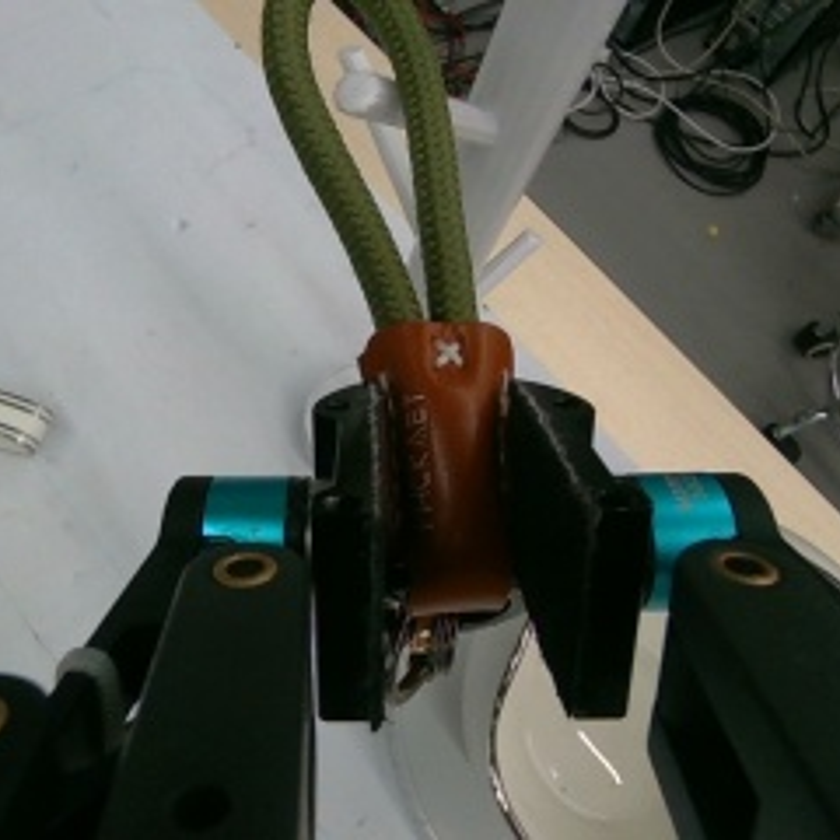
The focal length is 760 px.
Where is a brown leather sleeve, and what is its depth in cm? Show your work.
Position in the image: (435, 362)
Opposite edges: (437, 323), (437, 614)
Span in pixels = 614 − 323 = 291 px
True span ≈ 3.5 cm
Distance = focal length × true span / span in pixels = 760 × 3.5 / 291 = 9.1 cm
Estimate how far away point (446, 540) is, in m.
0.089
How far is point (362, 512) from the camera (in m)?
0.072
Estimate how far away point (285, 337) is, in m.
0.343
